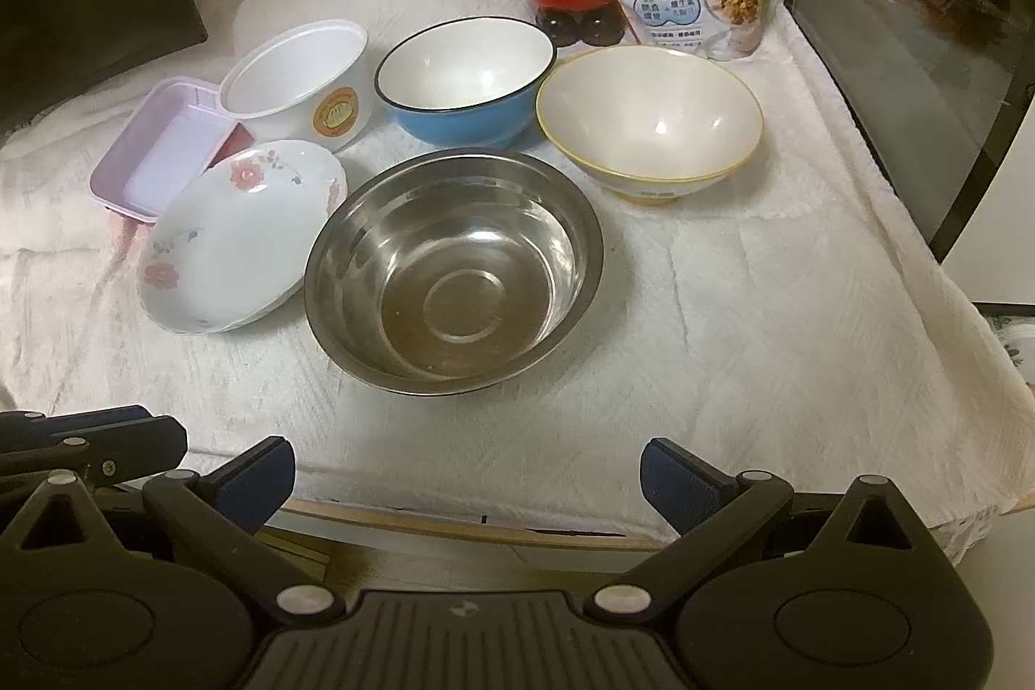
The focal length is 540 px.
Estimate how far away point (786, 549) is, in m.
0.07
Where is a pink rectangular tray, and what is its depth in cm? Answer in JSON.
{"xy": [163, 155], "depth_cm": 47.4}
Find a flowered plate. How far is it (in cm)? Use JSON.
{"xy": [240, 238], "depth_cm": 40.8}
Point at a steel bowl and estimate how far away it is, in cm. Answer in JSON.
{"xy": [452, 266], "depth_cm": 35.2}
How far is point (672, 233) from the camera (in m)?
0.33
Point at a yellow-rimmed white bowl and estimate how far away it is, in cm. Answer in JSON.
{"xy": [648, 118], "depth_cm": 37.3}
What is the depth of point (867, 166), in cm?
28.5
